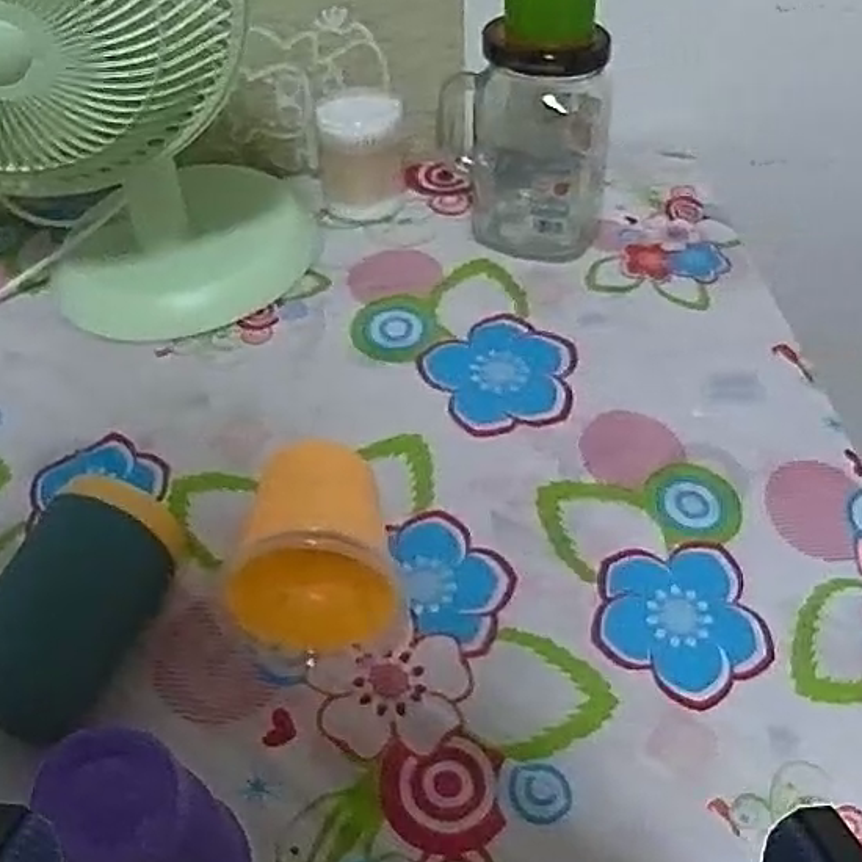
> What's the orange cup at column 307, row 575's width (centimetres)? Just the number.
6.2
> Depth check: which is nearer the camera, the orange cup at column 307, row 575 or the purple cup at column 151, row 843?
purple cup
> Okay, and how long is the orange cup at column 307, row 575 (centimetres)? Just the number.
8.9
